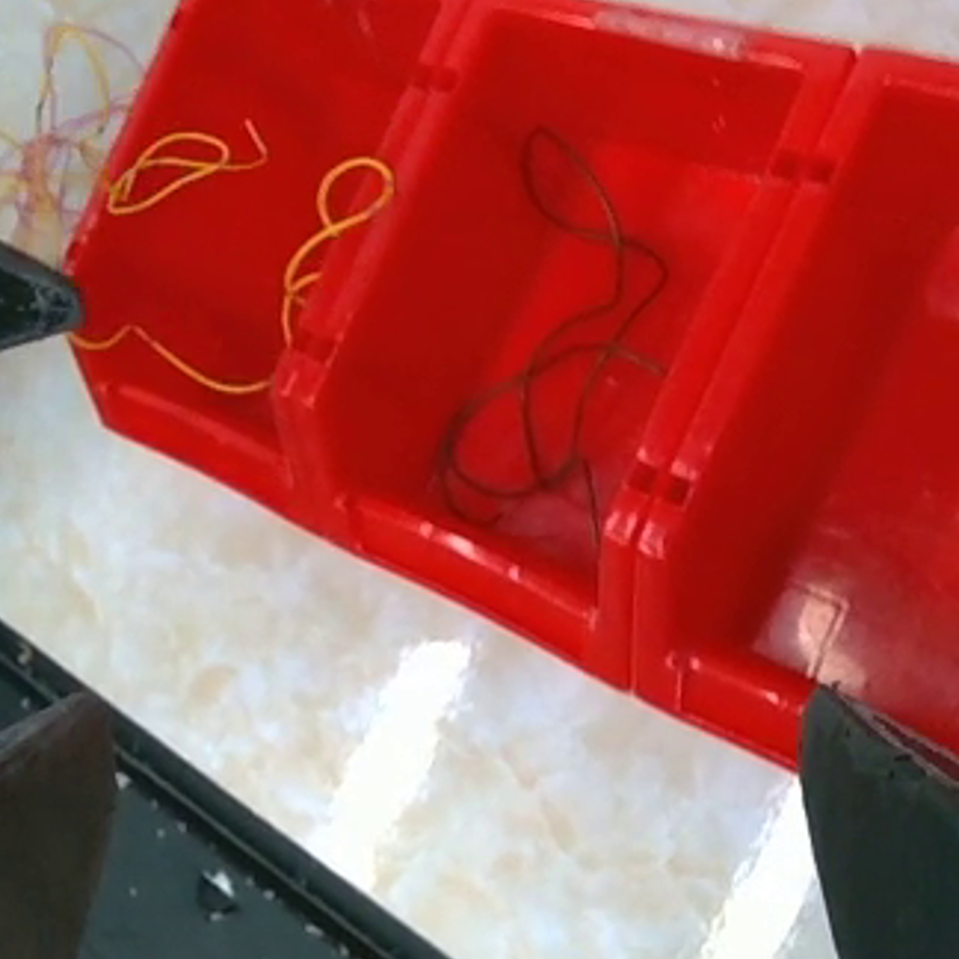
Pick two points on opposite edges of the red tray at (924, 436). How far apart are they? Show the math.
True span ≈ 17.9 cm
Edge pixels: (636, 690), (767, 34)
Span in the image = sqrt((767 - 636)^2 + (690 - 34)^2) = 669 px
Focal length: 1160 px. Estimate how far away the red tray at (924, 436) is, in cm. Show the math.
Distance from the camera = focal length * true span / span in the image = 1160 * 17.9 / 669 = 31.0 cm
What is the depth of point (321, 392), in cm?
34.8
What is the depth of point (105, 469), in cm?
49.1
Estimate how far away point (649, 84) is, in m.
0.34
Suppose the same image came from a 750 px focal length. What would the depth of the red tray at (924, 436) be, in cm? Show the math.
Distance from the camera = focal length * true span / span in the image = 750 * 17.9 / 669 = 20.1 cm
